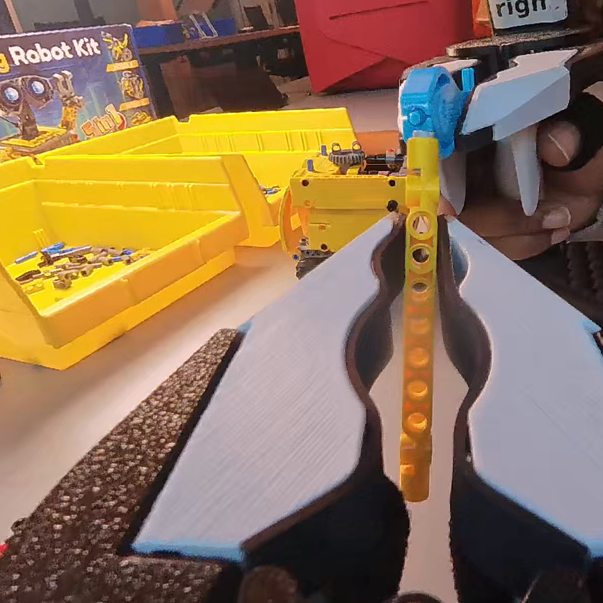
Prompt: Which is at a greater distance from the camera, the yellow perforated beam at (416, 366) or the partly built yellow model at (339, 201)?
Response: Farther: the partly built yellow model

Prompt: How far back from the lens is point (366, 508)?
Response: Maybe 7.1 cm.

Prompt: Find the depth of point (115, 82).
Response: I'd estimate 76.9 cm.

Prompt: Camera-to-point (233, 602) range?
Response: 6.5 cm from the camera.

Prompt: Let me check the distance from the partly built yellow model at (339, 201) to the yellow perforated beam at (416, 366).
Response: 30.8 cm

